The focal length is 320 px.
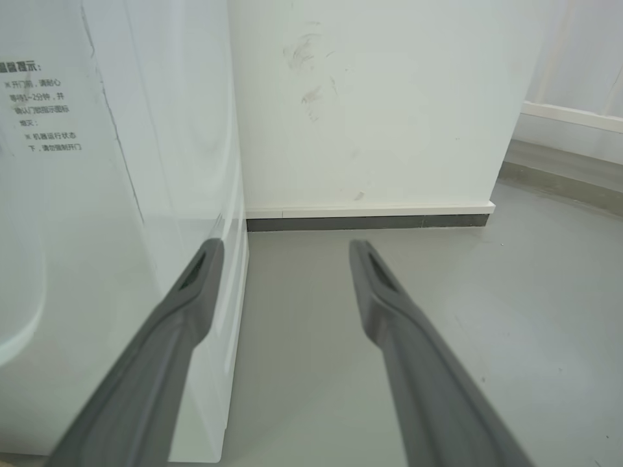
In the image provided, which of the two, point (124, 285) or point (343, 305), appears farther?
point (343, 305)

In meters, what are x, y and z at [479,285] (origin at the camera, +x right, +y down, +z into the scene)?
(0.390, 0.120, 0.784)

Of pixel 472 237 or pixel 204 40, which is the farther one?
pixel 472 237

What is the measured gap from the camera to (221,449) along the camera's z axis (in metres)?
0.44

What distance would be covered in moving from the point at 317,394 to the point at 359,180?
0.53 metres

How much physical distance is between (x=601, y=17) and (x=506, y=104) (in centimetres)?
69.2

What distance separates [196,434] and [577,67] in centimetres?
157.1

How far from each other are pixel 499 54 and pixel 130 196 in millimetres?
841

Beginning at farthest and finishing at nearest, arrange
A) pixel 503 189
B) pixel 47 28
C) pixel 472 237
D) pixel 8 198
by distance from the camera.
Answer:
pixel 503 189 → pixel 472 237 → pixel 8 198 → pixel 47 28

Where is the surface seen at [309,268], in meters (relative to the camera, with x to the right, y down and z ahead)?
(-0.005, 0.086, 0.809)

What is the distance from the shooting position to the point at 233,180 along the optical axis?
60.2 centimetres

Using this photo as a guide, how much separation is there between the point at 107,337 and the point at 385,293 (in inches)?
10.54

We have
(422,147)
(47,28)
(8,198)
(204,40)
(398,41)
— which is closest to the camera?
(47,28)

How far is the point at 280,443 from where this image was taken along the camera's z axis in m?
0.48

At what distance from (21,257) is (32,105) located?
142 millimetres

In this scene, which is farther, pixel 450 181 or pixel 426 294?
pixel 450 181

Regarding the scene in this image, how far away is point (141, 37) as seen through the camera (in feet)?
0.64

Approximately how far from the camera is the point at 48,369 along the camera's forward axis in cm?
28.2

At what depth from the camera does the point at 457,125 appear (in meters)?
0.80

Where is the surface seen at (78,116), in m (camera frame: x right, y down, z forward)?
(-0.122, -0.062, 0.156)

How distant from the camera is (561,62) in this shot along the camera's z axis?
3.892 feet

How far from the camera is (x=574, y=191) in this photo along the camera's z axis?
1.15 m

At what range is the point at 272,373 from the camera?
57.4 cm
